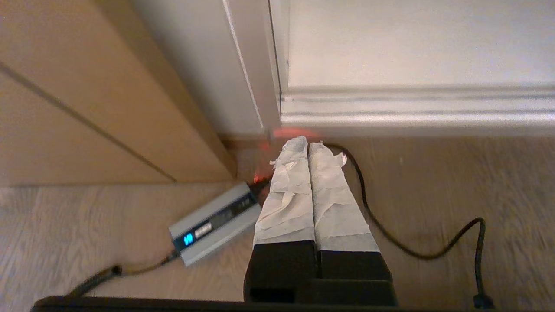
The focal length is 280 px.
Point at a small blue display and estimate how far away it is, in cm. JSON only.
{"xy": [187, 238], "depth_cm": 66.2}
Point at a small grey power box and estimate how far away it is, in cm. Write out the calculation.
Pixel: (205, 230)
Edge pixels: (175, 248), (256, 198)
Size in the image = sqrt((256 - 175)**2 + (248 - 198)**2) = 95 px
Real size ~ 22.0 cm
Depth = focal length * real size / size in the image = 280 * 22.0 / 95 = 64.8 cm
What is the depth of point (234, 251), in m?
0.695
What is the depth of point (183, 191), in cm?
76.4
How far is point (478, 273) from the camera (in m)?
0.622
